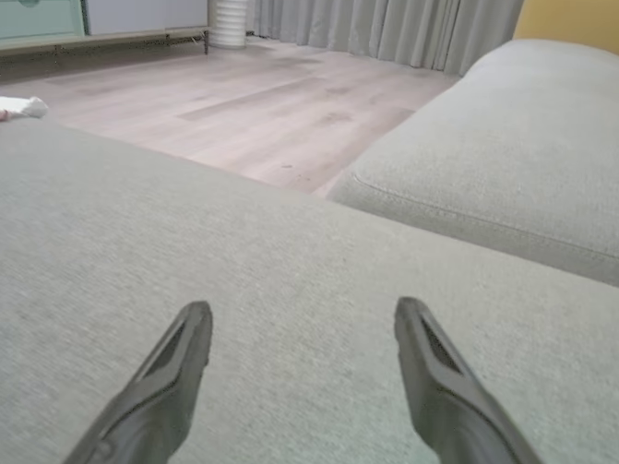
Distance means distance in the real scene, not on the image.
Let me check the distance from point 415,199 to point 355,339. Roughly is fine. Tell me briefly.
Answer:
I get 309 mm.
Let me check the distance from point 300,160 to point 10,284. Roughly is fine. Tell me briefly.
Answer:
I get 1314 mm.
Let me check the distance from point 398,144 to point 101,59. Roughly is fine. Tell me briefly.
Answer:
I get 2481 mm.
